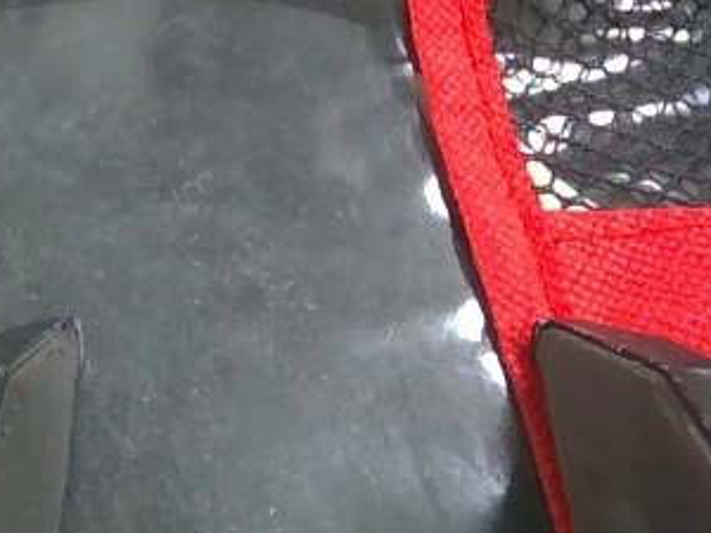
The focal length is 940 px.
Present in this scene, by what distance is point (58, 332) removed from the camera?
96 millimetres

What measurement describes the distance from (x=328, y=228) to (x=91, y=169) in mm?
32

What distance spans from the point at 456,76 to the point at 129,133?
45 mm

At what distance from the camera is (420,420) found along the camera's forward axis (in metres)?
0.110

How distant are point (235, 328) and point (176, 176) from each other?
0.077 ft

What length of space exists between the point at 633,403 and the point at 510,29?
0.218ft

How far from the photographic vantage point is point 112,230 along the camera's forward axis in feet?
0.384

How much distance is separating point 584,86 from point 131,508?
0.083m

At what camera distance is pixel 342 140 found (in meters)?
0.127

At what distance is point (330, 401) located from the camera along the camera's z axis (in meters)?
0.109

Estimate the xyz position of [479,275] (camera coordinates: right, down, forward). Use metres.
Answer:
(0.015, 0.001, 0.119)

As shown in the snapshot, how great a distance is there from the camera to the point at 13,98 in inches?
4.88

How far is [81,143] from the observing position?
0.123 meters

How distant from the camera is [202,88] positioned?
5.08 inches

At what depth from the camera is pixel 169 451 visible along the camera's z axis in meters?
0.104

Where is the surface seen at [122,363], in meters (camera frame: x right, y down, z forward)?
(-0.028, 0.012, 0.108)

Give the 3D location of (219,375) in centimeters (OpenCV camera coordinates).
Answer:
(-1.6, 1.3, 11.0)

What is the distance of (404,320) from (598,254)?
0.085 ft
